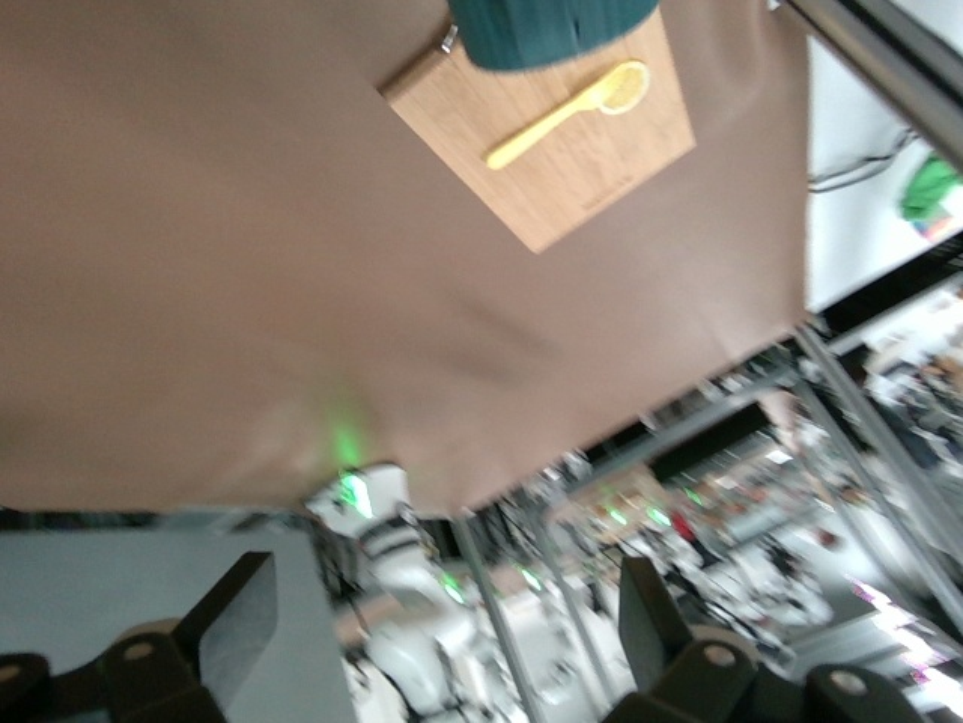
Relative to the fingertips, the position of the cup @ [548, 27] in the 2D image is higher.
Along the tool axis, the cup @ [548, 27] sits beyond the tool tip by 6.0 centimeters.
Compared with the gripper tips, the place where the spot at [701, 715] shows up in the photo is lower.
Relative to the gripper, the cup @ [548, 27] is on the right.
